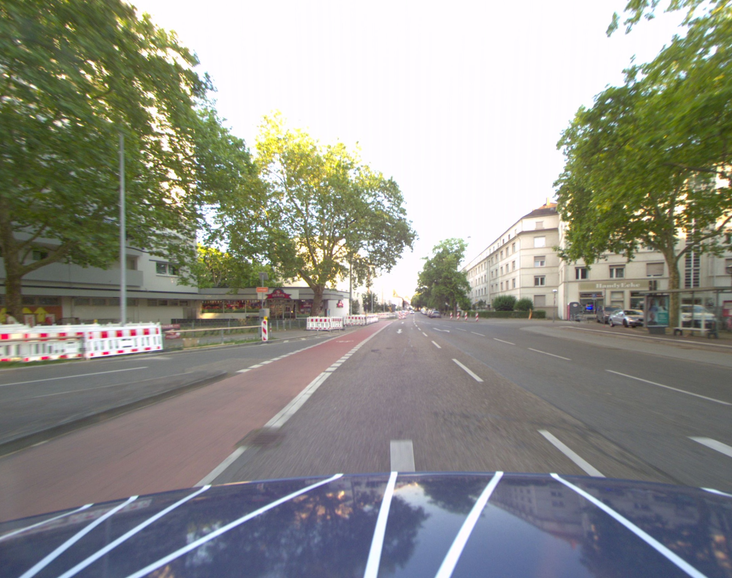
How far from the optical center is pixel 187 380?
23.9 feet

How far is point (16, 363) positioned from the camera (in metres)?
10.3

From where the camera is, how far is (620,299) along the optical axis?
33680 millimetres

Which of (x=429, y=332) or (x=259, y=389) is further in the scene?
(x=429, y=332)

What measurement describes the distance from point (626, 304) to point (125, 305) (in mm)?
51576

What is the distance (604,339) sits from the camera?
626 inches

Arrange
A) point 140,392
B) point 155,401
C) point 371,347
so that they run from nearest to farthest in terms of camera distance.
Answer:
point 155,401, point 140,392, point 371,347

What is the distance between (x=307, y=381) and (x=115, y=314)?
29.6 m

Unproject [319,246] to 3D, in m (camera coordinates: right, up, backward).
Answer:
(-4.77, 4.37, -34.28)

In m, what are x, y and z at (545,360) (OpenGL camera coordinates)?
(5.72, -2.26, -9.23)

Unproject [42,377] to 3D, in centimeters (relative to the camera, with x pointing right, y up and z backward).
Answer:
(-877, -245, -922)

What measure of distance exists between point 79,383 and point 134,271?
26.3 metres

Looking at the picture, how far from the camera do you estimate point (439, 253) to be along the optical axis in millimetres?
65133

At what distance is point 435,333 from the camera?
20122 mm

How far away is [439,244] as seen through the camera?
64.8 m

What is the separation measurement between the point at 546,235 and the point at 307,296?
121ft

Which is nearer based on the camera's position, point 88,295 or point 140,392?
point 140,392

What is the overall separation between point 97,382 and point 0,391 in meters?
1.60

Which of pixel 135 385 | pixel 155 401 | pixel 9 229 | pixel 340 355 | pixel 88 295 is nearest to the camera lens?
pixel 155 401

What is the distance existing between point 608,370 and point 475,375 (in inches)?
156

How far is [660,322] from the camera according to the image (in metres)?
16.0

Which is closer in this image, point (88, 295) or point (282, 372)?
point (282, 372)

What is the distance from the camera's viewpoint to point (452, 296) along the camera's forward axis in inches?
2519
